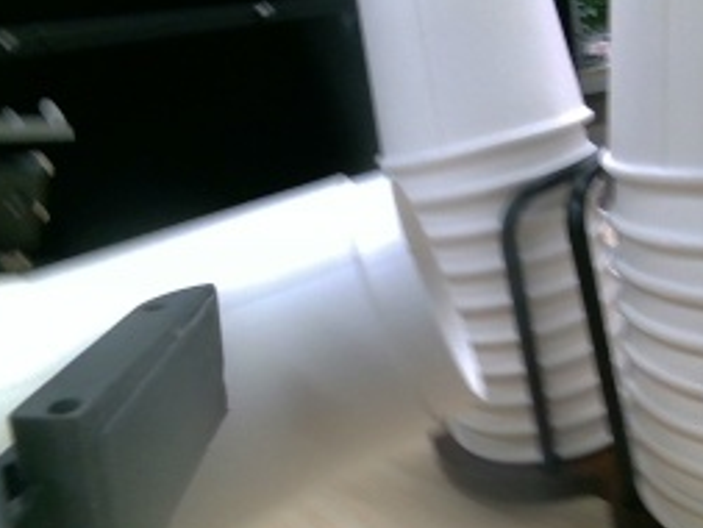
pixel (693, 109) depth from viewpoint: 138 millimeters
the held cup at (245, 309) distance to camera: 119 millimeters
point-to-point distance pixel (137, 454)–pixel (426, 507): 206 millimeters
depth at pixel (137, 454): 72 millimeters
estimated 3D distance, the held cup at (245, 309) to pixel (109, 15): 1265 millimeters
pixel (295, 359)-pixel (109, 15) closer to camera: pixel (295, 359)
